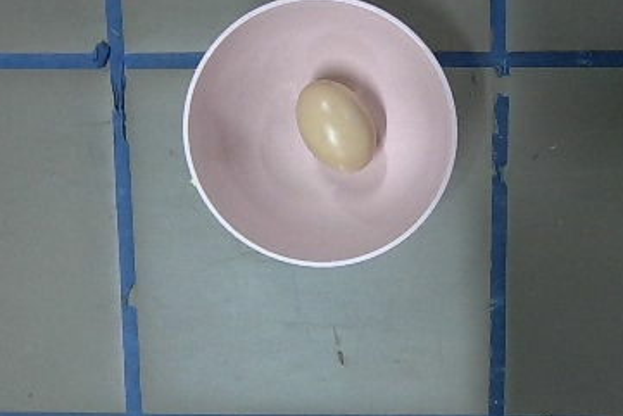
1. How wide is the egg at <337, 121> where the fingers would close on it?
0.056 m.
